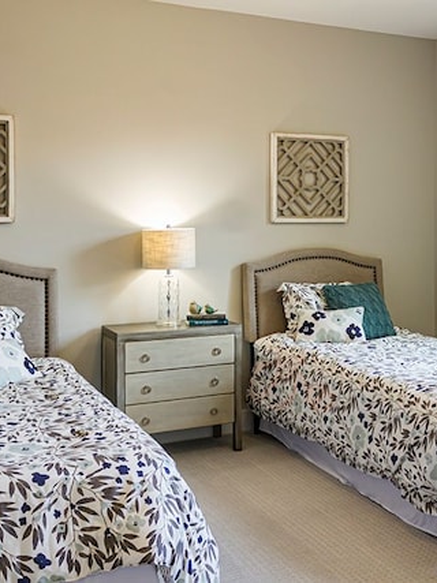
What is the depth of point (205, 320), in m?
4.484
